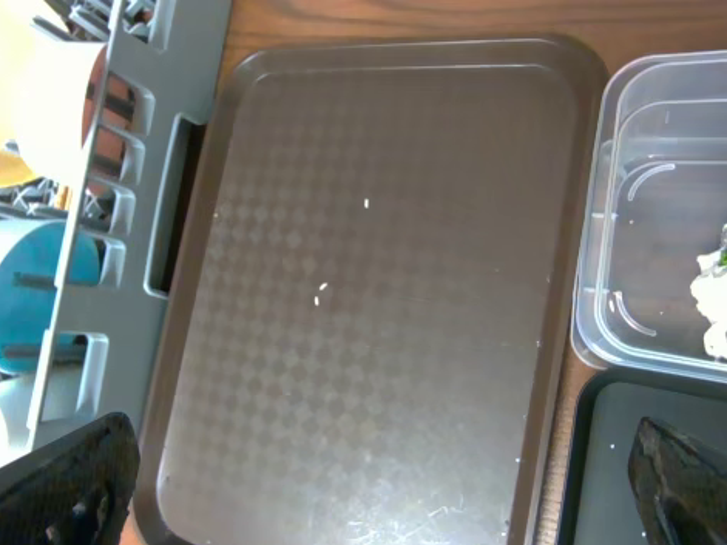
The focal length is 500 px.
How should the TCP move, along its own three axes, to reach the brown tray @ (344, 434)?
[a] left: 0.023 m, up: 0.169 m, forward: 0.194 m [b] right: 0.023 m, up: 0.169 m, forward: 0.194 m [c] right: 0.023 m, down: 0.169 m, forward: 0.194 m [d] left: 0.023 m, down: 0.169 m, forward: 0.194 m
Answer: d
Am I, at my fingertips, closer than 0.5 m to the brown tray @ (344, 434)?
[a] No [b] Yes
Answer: b
